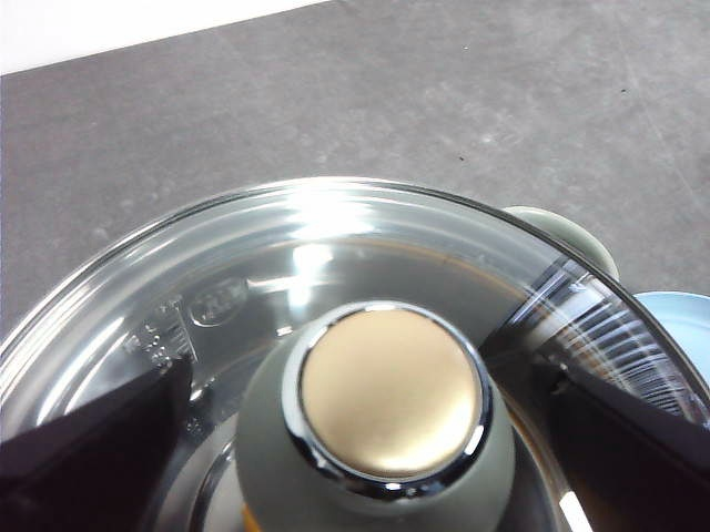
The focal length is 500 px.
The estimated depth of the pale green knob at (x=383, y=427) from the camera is 0.105 meters.
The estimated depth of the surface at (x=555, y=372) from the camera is 0.118 meters.
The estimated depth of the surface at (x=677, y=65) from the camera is 0.564 meters.
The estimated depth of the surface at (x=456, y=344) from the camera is 0.121 meters.
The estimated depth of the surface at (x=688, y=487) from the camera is 0.079 meters.
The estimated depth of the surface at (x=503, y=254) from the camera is 0.217 meters.
